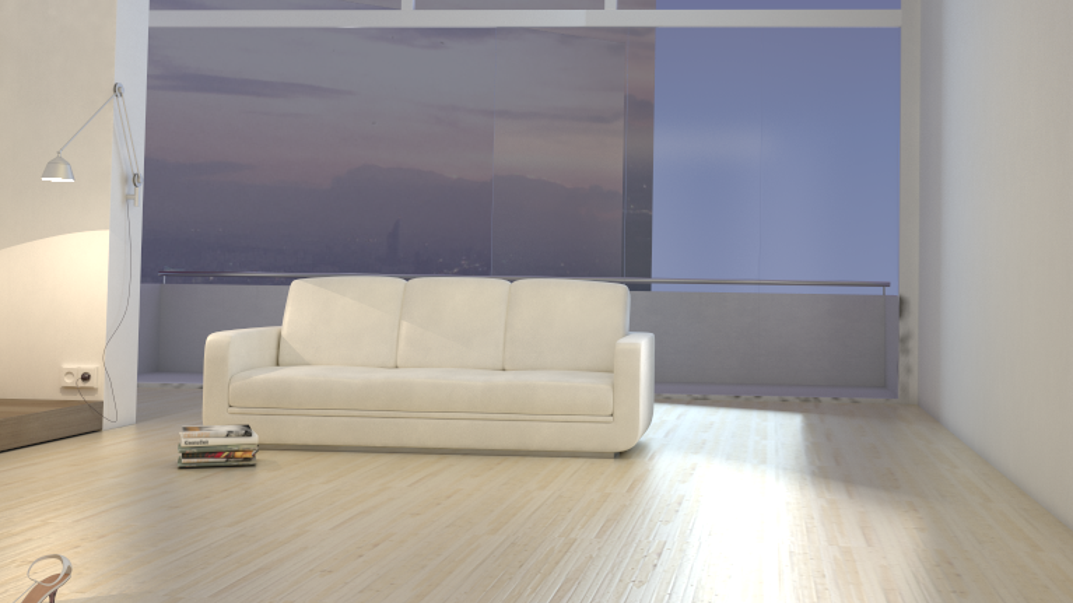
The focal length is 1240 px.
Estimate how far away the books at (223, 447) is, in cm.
559.0
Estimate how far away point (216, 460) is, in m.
5.578
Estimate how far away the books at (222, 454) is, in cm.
559.3
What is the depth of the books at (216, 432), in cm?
559.0
